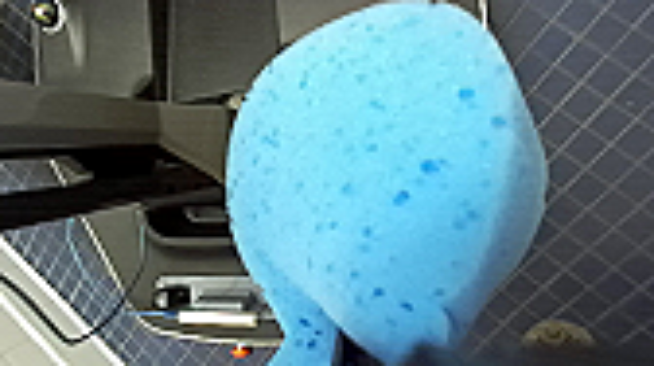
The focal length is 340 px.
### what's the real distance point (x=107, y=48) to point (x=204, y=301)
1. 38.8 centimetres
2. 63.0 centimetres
1. 38.8 centimetres

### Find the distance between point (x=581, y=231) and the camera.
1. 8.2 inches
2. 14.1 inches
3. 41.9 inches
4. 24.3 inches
4. 24.3 inches

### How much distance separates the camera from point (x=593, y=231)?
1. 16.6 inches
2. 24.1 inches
2. 24.1 inches

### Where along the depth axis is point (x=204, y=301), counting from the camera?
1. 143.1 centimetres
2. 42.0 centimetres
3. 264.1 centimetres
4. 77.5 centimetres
2. 42.0 centimetres

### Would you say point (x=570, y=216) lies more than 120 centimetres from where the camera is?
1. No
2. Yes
1. No

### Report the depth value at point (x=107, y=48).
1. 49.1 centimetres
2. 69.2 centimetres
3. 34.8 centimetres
1. 49.1 centimetres

